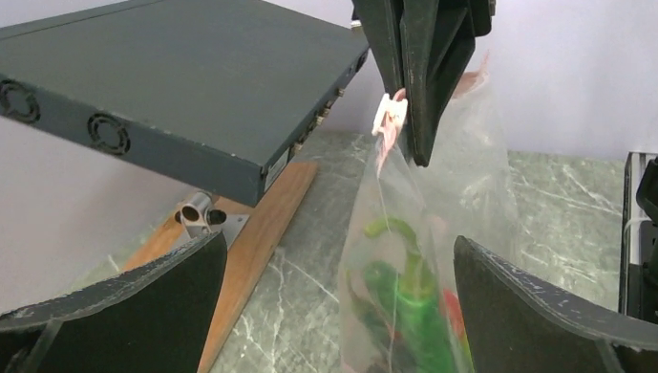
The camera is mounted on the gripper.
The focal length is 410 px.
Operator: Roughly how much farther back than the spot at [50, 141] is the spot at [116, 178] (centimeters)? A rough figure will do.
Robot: 9 centimetres.
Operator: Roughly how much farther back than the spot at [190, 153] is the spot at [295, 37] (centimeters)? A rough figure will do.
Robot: 24 centimetres.
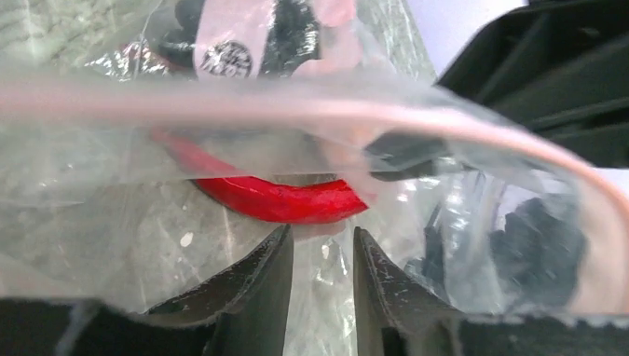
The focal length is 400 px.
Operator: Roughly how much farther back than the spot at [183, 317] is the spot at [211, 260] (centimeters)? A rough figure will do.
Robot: 13 centimetres.
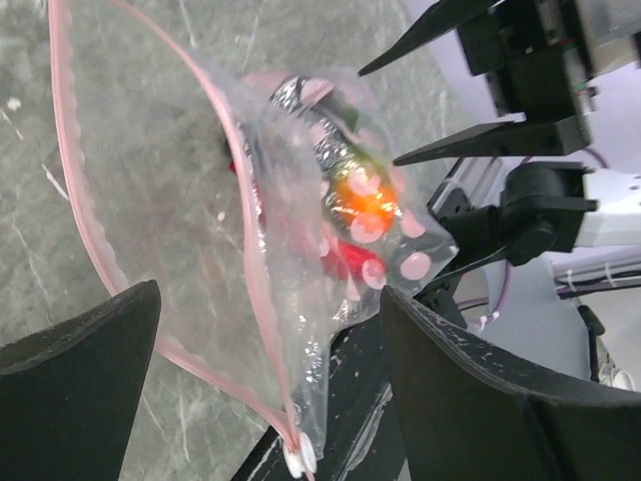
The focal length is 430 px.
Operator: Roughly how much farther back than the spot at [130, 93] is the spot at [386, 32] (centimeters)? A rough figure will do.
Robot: 30 centimetres.
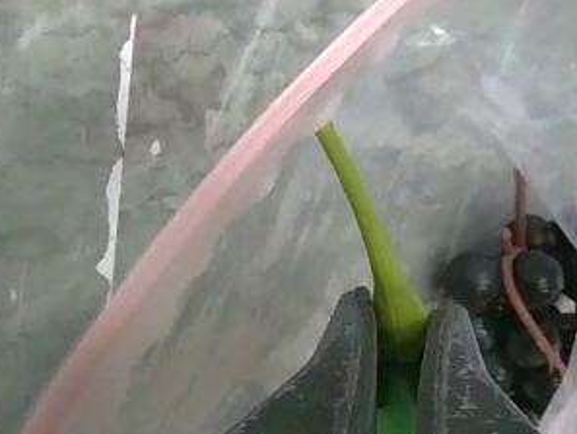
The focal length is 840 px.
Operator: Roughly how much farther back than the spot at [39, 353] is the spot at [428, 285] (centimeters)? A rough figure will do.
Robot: 10 centimetres.
